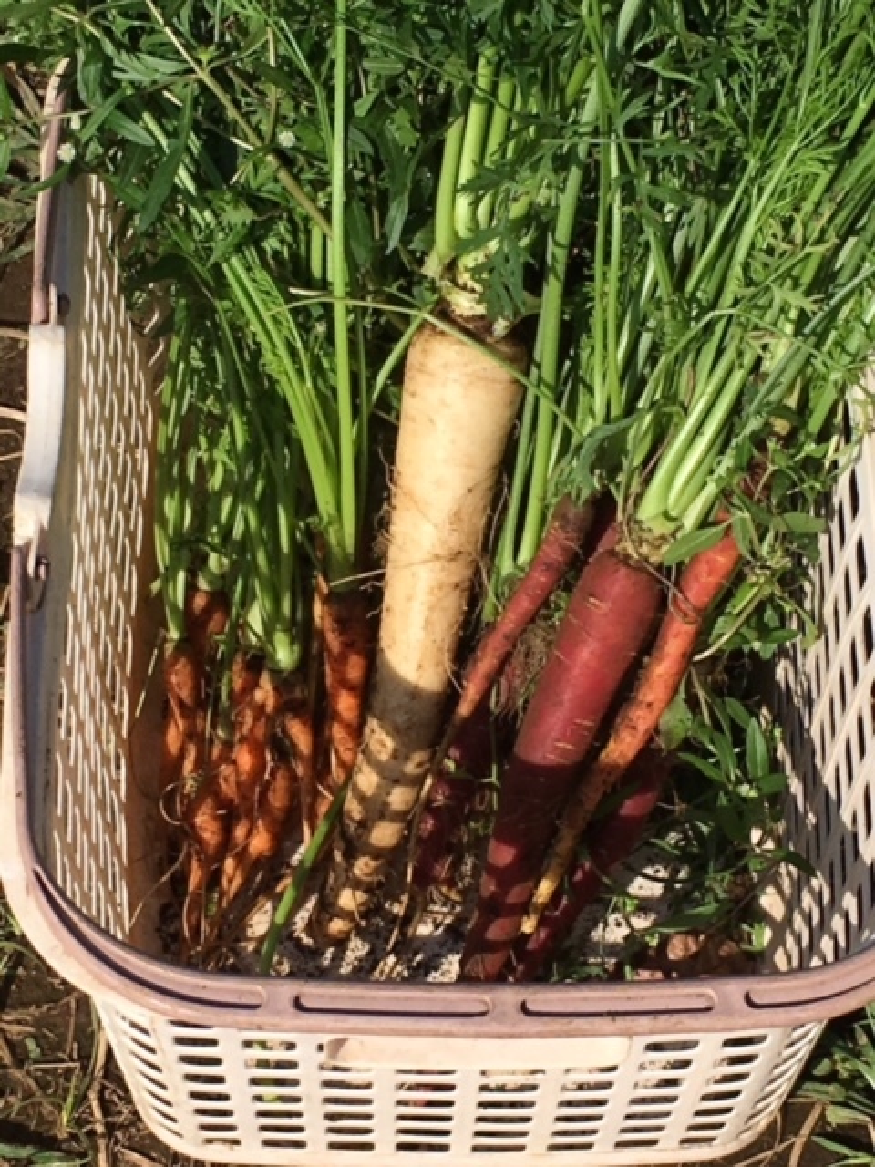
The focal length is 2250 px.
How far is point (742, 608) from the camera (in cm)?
88.6
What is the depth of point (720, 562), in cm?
86.7
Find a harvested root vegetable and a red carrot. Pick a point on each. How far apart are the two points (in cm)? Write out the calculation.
Harvested root vegetable: pixel (423, 593), depth ≈ 93.7 cm
Red carrot: pixel (558, 744), depth ≈ 91.3 cm
Gap across the image ≈ 8.2 cm
Depth gap = 93.7 − 91.3 = 2.4 cm
Total distance = √(gap across the image² + depth gap²) = √(8.2² + 2.4²) = 8.5 cm
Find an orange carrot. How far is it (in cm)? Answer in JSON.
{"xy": [640, 706], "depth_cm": 90.4}
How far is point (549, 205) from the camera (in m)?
0.83
